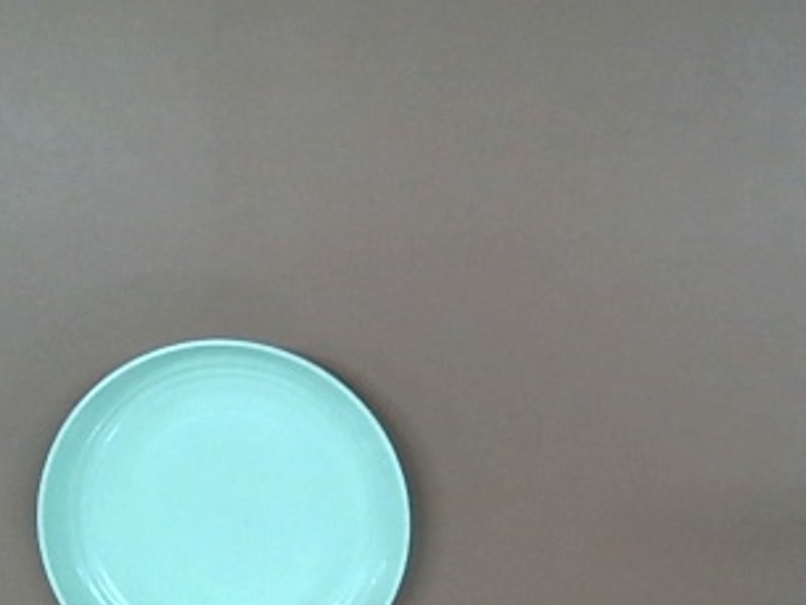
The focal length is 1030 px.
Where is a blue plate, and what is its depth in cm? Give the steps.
Location: (220, 508)
Endpoints: (38, 521), (408, 521)
Size in pixels = 408 - 38 = 370 px
Real size ~ 19.8 cm
Distance = focal length * real size / size in pixels = 1030 * 19.8 / 370 = 55.1 cm
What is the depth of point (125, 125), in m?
0.54
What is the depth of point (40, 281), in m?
0.55
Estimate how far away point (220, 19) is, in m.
0.53
